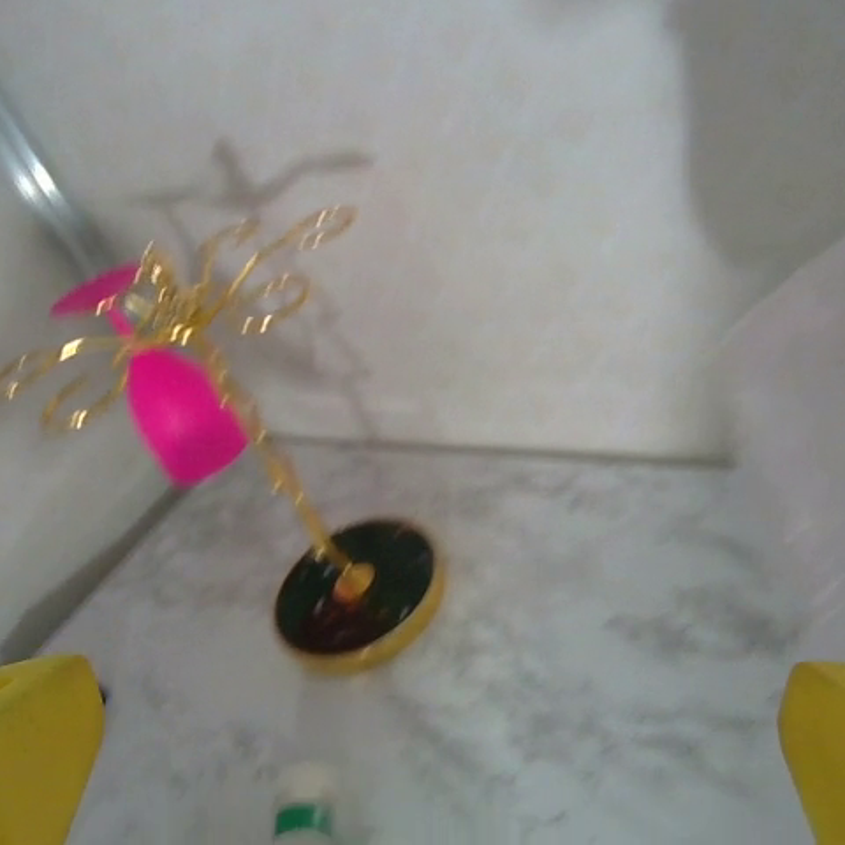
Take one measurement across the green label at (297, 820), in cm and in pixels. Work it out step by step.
Real size ≈ 3.3 cm
Endpoints: (275, 821), (329, 819)
Apparent size = √((329 − 275)² + (821 − 819)²) = 54 px
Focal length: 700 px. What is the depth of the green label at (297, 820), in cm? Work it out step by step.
Distance = focal length × real size ÷ apparent size = 700 × 3.3 ÷ 54 = 42.8 cm
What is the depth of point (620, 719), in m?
0.442
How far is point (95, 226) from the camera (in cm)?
76.2
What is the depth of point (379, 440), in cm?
79.1
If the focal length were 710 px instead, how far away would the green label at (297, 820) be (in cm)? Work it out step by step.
Distance = focal length × real size ÷ apparent size = 710 × 3.3 ÷ 54 = 43.4 cm
